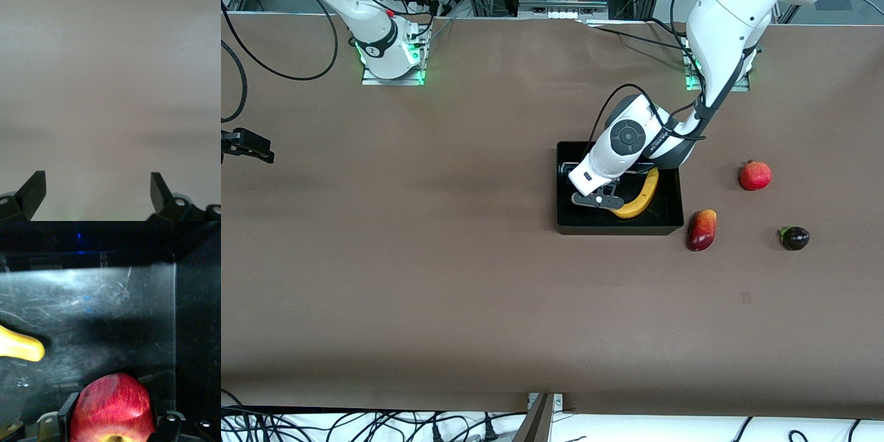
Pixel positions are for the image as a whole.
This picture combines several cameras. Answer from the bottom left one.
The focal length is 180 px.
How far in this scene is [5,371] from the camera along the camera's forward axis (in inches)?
6.59

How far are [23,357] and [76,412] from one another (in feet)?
0.20

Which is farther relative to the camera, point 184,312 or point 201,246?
point 184,312

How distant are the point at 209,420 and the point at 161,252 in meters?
0.14

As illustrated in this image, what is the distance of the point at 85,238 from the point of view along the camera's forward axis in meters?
0.14

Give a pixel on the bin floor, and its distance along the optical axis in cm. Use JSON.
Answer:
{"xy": [116, 309], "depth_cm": 16.4}

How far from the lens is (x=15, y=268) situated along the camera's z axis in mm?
149

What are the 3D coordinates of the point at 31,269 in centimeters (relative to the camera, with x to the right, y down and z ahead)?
(-6.4, -5.0, 15.0)

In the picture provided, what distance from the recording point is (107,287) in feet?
0.52

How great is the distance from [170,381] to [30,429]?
13.5cm

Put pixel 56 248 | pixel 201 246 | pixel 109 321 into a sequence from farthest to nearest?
1. pixel 109 321
2. pixel 56 248
3. pixel 201 246

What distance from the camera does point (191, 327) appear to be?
146mm

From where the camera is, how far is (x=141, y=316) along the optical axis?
168mm

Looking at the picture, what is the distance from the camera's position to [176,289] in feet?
0.53

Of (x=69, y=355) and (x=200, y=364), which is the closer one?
(x=200, y=364)

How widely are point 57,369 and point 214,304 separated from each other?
14.4 centimetres

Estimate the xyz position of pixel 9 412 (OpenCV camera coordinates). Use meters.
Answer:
(-0.096, 0.077, 0.177)

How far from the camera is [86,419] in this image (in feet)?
0.40

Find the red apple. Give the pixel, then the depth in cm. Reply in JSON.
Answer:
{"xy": [111, 405], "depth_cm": 12.3}
